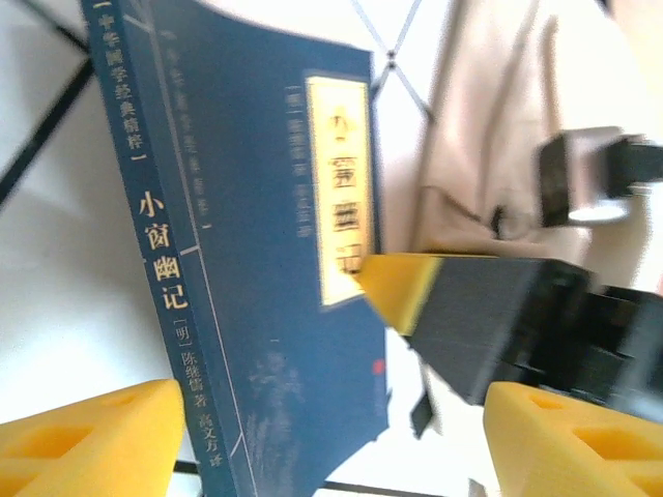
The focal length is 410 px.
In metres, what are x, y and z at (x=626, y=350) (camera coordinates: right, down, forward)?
(0.096, 0.032, 0.131)

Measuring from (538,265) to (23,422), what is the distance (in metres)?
0.150

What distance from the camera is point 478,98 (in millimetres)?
246

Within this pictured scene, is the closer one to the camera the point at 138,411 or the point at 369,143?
the point at 138,411

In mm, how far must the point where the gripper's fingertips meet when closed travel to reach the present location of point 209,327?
47

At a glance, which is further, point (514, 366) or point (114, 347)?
point (514, 366)

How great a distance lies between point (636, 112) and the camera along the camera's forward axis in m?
0.377

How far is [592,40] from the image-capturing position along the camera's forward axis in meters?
0.298

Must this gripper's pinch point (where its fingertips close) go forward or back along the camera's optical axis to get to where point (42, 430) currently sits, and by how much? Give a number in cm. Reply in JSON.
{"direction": "back", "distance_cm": 2.3}

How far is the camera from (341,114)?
168 millimetres

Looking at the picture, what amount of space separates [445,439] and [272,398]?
6.65 inches

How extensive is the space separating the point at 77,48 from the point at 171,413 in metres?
0.098

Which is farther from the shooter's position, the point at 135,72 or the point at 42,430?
the point at 135,72

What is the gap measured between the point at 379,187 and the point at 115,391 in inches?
5.49

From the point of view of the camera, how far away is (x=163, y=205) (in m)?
0.100

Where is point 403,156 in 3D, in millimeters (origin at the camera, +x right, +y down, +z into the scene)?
(40, -50, 219)

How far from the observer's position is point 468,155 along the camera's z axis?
0.244 m

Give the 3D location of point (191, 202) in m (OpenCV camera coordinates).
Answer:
(-0.040, -0.014, 0.119)

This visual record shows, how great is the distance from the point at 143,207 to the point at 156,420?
49mm

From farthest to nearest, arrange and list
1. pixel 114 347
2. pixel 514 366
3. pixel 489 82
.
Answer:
pixel 489 82, pixel 514 366, pixel 114 347

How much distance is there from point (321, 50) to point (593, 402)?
6.18 inches

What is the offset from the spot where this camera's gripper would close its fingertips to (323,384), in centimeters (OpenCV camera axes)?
(-0.4, 2.2, 7.8)

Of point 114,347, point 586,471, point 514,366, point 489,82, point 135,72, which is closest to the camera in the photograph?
point 586,471

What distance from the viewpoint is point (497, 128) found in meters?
0.259

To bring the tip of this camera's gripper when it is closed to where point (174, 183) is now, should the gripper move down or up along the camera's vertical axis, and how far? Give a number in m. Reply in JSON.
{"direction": "up", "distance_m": 0.052}

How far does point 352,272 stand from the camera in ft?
0.595

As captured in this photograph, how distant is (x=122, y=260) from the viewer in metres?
0.121
